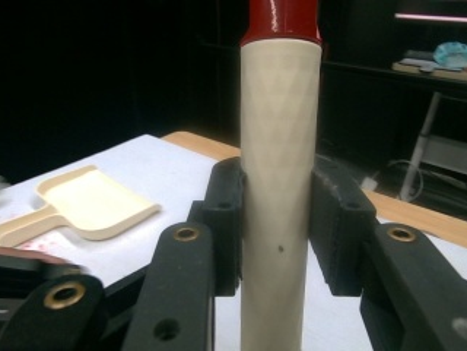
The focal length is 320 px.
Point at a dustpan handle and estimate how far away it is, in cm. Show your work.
Pixel: (8, 234)
Endpoints: (15, 219), (24, 242)
Size in pixels = √((24 − 15)² + (242 − 219)²) = 25 px
Physical size ≈ 3.0 cm
Distance = focal length × physical size / size in pixels = 320 × 3.0 / 25 = 38.4 cm
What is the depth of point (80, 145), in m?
1.095
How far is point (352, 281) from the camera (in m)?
0.080
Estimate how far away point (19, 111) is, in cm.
89.9
